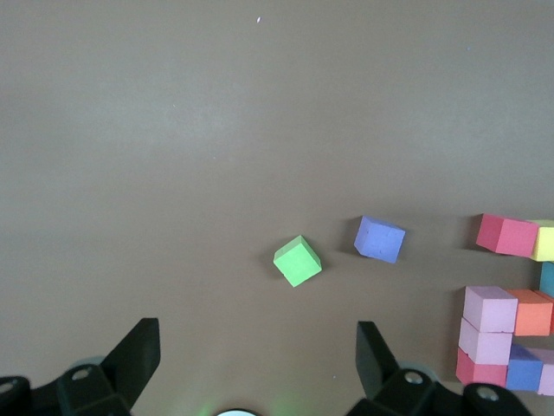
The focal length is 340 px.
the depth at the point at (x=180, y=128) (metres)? 0.60 m
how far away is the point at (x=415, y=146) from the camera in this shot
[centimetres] 60 cm
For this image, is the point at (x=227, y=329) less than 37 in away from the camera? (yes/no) yes
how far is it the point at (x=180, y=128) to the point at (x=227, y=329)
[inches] 16 in
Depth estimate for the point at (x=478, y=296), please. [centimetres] 60 cm
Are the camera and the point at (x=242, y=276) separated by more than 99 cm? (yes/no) no
